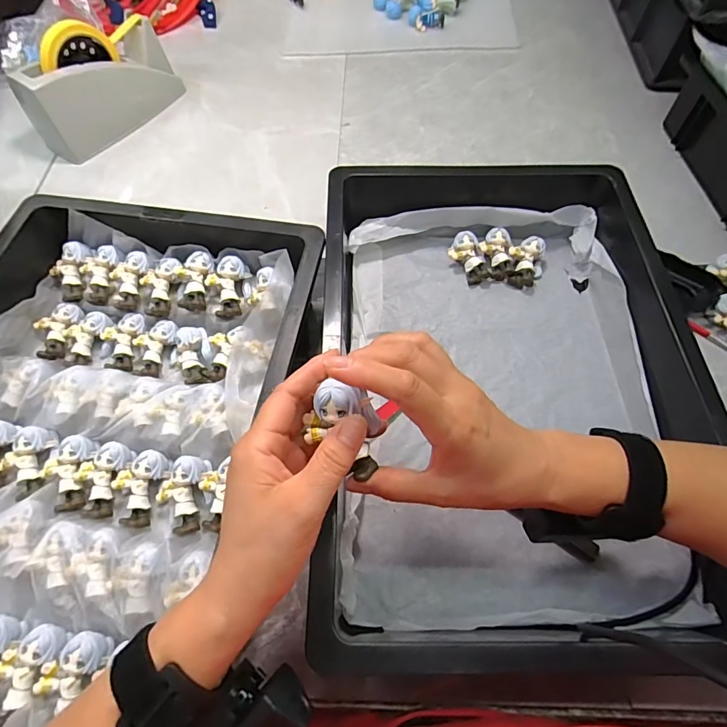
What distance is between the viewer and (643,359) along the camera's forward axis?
0.397 meters

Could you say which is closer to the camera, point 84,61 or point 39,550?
point 39,550

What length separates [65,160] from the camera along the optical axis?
58.0cm

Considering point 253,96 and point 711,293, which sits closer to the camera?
point 711,293

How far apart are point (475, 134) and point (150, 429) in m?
0.556

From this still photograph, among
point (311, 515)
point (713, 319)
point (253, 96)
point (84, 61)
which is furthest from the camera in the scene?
point (253, 96)

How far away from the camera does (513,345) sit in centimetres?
45.4

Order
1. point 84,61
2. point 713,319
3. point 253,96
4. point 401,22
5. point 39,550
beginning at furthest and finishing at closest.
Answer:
point 401,22, point 253,96, point 84,61, point 713,319, point 39,550

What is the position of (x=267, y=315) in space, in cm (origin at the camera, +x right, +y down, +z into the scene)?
(-9.5, -4.7, 43.2)

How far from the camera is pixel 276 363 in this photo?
13.59 inches

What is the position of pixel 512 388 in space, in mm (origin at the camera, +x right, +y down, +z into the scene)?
(149, 25, 435)

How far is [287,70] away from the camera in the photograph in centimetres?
66.7

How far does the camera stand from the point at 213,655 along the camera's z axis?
204 millimetres

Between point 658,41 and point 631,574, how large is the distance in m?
0.692

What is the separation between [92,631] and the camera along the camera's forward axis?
317 millimetres

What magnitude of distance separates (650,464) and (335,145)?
0.538m

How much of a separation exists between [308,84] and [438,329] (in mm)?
456

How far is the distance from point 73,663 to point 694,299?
2.083ft

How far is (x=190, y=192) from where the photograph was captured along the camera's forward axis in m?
0.563

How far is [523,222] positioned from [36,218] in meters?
0.502

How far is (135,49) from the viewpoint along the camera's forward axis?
592mm

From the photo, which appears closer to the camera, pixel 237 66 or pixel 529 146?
pixel 529 146

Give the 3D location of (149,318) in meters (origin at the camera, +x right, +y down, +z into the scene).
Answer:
(-0.217, -0.046, 0.442)
